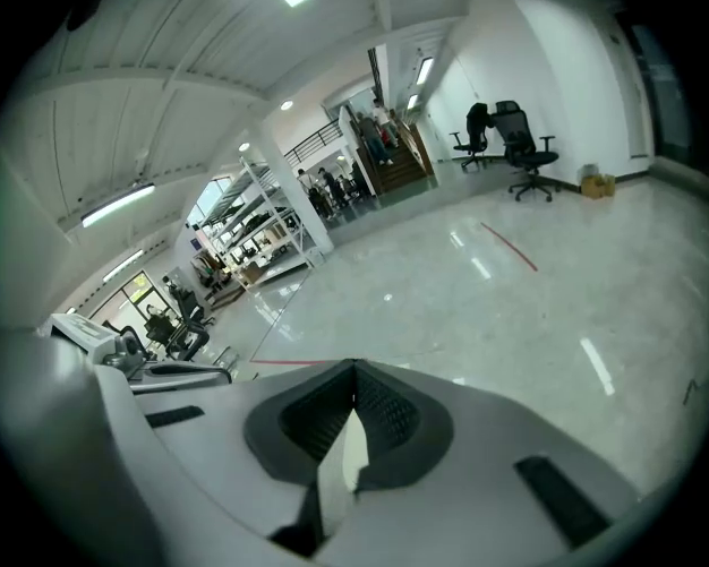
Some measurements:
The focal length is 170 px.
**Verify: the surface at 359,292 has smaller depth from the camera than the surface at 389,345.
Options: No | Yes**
No

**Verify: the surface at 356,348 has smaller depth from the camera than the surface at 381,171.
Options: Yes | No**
Yes

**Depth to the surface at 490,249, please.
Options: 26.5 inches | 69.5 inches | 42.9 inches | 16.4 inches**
42.9 inches

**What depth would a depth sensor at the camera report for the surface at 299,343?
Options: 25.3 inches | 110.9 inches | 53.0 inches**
53.0 inches

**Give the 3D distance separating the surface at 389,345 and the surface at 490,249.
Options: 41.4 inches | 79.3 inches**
41.4 inches

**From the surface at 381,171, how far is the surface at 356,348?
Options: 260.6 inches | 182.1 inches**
182.1 inches

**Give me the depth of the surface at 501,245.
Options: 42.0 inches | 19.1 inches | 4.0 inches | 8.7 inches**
42.0 inches

